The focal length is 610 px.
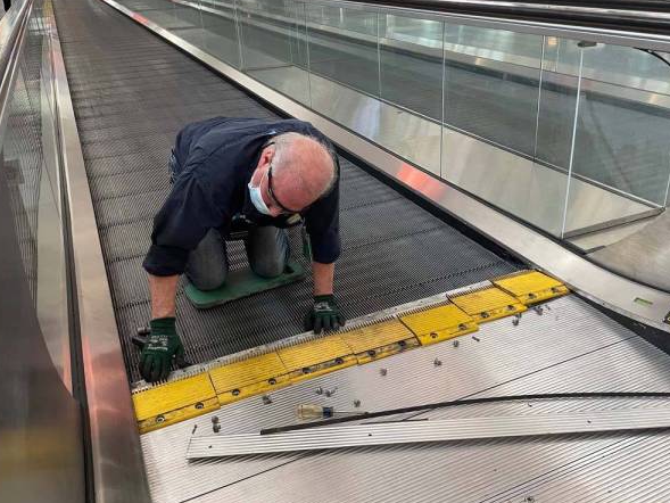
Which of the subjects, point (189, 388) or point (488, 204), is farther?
point (488, 204)

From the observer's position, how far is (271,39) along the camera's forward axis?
22.8ft

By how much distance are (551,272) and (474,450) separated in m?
1.29

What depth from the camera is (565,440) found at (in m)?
2.01

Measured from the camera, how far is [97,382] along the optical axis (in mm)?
2275

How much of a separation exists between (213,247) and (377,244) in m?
1.04

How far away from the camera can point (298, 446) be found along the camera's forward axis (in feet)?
6.62

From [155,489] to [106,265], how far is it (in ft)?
5.39

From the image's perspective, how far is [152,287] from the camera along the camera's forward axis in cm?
240

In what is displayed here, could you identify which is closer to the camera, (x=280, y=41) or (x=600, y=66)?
(x=600, y=66)

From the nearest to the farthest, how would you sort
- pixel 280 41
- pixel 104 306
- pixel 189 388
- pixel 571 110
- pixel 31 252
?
pixel 31 252 < pixel 189 388 < pixel 104 306 < pixel 571 110 < pixel 280 41

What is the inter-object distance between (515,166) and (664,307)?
2.40 m

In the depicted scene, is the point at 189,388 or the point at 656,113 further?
the point at 656,113

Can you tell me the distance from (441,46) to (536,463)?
10.8ft

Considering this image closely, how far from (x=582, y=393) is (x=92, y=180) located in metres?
3.61

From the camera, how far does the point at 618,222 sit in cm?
340

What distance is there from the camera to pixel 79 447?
1.84 m

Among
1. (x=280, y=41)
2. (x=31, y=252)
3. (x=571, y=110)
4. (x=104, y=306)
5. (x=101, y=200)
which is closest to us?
(x=31, y=252)

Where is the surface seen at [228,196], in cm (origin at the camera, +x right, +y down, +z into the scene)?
(-39, -20, 226)

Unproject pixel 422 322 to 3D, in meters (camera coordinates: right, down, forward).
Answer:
(0.38, 0.31, 2.68)

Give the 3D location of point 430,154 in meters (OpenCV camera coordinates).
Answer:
(0.71, -0.72, 4.51)

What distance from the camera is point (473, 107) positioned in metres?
5.01

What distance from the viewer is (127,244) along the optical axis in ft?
11.5
